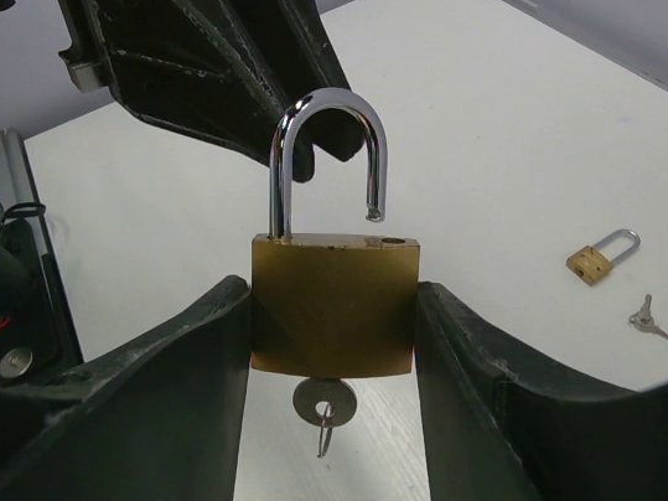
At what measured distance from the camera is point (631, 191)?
1.585 feet

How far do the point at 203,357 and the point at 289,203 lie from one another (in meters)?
0.06

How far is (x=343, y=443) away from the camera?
0.38 meters

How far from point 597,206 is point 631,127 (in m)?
0.13

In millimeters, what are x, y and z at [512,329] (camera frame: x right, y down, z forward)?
(153, 67, 417)

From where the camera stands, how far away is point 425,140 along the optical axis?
55.9 centimetres

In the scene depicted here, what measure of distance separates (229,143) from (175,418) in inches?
4.00

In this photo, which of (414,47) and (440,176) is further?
(414,47)

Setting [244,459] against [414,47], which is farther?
[414,47]

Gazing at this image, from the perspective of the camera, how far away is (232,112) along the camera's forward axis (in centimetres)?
15.3

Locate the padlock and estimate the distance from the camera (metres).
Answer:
(334, 304), 0.138 metres

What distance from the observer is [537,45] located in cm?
63.9

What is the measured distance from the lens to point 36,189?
0.59 meters

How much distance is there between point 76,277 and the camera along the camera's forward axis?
507 mm

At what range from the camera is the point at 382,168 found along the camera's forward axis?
150 mm

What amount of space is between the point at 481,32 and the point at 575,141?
241 millimetres

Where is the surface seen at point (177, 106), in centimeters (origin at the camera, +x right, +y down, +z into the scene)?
(-5.4, -5.0, 16.7)

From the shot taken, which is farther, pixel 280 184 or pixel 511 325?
pixel 511 325
